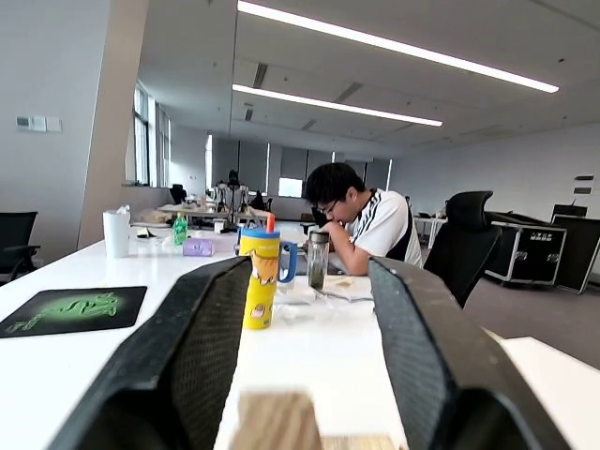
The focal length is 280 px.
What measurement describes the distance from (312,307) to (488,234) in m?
0.736

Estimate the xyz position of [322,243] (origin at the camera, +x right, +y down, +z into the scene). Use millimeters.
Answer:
(47, -5, 824)

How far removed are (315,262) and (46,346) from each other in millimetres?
601

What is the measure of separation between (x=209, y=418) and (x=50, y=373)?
1.661ft

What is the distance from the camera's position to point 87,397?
0.156 feet

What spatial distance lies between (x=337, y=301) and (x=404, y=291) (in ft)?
2.370

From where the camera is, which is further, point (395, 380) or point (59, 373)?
point (59, 373)

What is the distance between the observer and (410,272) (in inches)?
2.86

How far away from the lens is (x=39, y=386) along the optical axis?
1.232ft

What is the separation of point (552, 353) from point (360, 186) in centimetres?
79.7

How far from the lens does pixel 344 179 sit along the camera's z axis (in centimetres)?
112.9

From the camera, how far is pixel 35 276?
784 mm

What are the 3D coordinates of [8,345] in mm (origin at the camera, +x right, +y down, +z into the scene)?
(-493, 166, 462)

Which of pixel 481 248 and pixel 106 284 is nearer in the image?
pixel 106 284

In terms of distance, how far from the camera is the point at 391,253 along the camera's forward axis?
1108 millimetres

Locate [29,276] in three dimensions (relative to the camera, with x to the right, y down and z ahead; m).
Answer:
(-0.765, 0.086, 0.780)

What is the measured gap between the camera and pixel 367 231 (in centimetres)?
107.5

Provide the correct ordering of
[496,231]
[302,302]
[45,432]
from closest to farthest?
[45,432], [302,302], [496,231]

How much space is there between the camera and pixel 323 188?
112.8 centimetres

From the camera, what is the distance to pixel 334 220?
1189 mm

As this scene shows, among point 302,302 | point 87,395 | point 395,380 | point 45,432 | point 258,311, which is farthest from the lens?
point 302,302

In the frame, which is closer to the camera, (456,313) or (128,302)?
(456,313)

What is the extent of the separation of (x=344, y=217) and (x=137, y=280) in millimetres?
766
